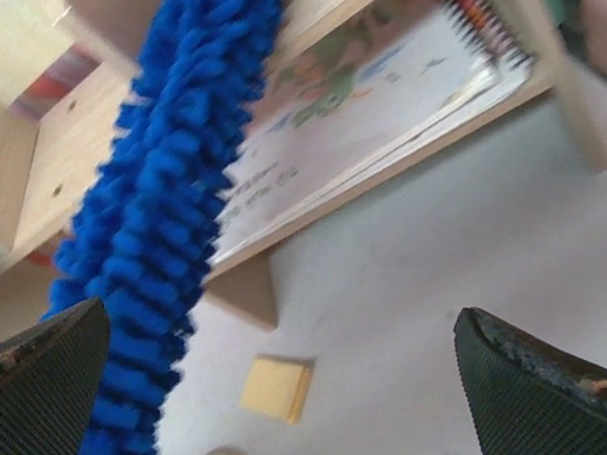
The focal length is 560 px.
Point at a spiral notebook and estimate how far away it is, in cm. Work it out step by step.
Location: (426, 58)
Endpoints: (234, 186), (494, 13)
Size in pixels = sqrt((494 - 234)**2 + (186 - 13)**2) = 312 px
Actual size ~ 23.0 cm
Distance = focal length * actual size / size in pixels = 560 * 23.0 / 312 = 41.3 cm
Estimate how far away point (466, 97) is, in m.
0.352
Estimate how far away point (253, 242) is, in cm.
43.3
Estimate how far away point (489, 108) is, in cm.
35.5
